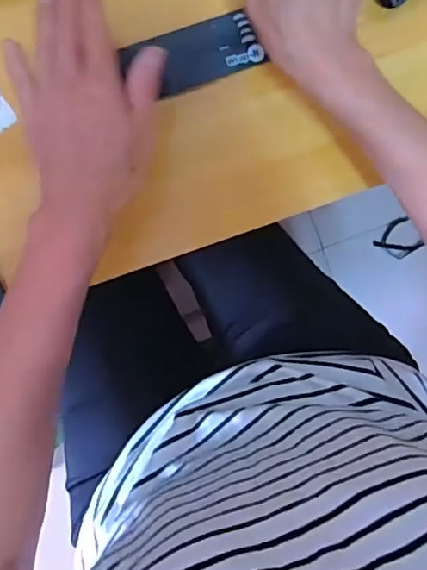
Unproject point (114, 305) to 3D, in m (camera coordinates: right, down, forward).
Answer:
(-0.090, 0.016, 0.519)

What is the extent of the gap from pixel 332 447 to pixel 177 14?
0.326 metres

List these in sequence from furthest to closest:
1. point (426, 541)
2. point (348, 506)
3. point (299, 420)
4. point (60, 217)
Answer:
point (299, 420) → point (60, 217) → point (348, 506) → point (426, 541)

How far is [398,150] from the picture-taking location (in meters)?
0.321

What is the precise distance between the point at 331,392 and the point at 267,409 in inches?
2.10

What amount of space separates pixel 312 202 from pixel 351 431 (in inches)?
6.53

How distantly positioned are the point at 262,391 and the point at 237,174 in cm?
17.0

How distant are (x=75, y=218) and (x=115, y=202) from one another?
25mm

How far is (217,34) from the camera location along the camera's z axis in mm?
385

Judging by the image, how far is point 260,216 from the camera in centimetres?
42.0

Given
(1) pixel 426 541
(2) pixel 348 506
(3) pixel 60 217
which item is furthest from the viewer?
(3) pixel 60 217

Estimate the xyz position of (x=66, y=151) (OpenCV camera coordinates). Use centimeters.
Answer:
(-8.7, -8.0, 31.9)

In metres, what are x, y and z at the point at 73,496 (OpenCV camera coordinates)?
(-0.123, 0.183, 0.544)

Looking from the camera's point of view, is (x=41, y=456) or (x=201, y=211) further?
(x=201, y=211)

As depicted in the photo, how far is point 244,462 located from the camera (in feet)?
1.205

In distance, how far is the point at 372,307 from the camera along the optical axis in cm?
92.2

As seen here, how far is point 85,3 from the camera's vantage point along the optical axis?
1.104 ft

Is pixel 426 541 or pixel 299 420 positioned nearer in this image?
pixel 426 541

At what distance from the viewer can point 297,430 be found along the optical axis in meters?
0.372

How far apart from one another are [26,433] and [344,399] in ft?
0.710

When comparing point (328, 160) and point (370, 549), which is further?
point (328, 160)

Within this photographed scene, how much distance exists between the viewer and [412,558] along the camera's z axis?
0.788 ft

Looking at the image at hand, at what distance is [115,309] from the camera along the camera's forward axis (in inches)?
20.47
